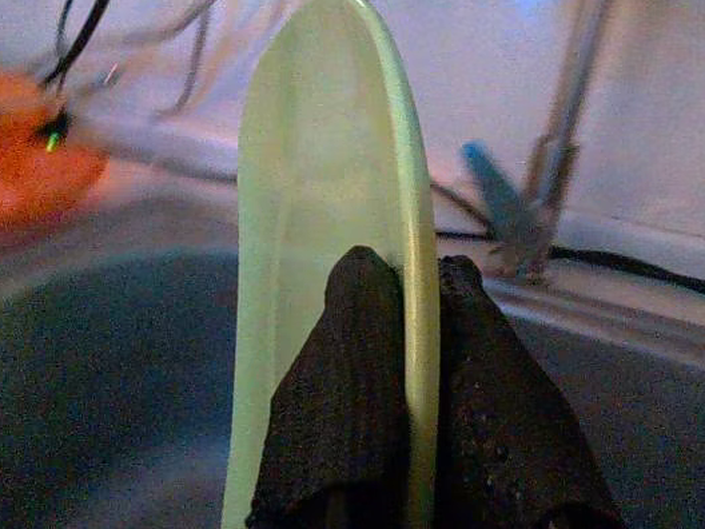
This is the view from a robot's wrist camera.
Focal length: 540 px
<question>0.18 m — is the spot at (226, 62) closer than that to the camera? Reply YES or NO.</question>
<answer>NO.</answer>
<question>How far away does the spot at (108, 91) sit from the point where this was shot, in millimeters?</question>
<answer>449 mm.</answer>
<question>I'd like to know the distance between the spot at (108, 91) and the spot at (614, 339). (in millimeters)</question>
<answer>428 mm.</answer>
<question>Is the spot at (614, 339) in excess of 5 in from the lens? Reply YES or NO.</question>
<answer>YES.</answer>
